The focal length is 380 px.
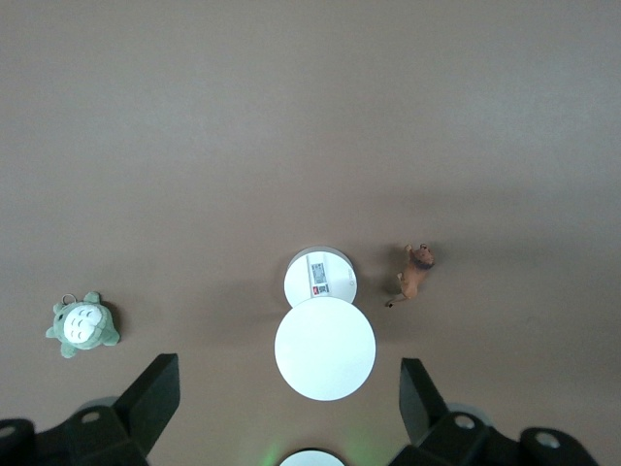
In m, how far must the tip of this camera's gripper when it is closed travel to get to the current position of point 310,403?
0.58

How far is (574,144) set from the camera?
1.932 feet

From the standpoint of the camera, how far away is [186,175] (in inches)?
23.79

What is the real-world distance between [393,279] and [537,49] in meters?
0.41

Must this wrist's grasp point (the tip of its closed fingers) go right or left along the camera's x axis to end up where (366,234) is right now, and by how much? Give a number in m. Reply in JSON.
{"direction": "right", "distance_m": 0.098}

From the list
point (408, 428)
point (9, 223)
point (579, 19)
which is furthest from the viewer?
point (9, 223)

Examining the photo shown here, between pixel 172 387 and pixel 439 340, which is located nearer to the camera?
pixel 172 387

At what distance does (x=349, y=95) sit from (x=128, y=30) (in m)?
0.34

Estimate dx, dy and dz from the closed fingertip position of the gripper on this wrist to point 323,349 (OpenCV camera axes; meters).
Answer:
(0.022, 0.067, 0.268)

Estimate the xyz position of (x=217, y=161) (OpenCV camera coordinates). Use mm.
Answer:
(-153, -120, 599)

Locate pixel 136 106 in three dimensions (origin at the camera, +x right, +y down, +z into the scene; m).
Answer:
(-0.276, -0.204, 0.581)

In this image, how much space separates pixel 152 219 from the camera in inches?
24.43

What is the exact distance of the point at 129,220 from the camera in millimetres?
621

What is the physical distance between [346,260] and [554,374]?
441mm

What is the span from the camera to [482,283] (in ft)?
2.10

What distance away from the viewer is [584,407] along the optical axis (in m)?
0.69

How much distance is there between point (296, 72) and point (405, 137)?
0.639ft

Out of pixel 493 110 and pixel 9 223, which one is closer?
pixel 493 110

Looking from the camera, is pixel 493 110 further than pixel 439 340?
No

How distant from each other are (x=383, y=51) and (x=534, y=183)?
1.042 feet

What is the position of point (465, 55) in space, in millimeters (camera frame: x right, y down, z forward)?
(228, -273, 561)

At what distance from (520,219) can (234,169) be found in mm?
475

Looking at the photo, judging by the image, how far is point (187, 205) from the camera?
615 millimetres

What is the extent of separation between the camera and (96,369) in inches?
26.84

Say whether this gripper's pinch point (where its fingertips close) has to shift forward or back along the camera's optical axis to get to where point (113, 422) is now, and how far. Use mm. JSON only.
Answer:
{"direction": "back", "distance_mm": 58}

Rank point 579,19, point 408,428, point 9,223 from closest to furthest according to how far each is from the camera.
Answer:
point 408,428
point 579,19
point 9,223

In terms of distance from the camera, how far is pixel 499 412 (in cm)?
69.3
